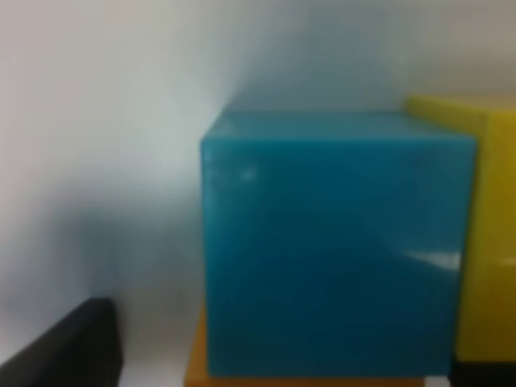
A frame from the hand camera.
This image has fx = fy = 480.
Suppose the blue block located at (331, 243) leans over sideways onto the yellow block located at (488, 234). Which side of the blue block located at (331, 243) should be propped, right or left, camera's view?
right
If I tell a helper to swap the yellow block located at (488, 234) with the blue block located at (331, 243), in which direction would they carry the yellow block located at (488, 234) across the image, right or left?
left
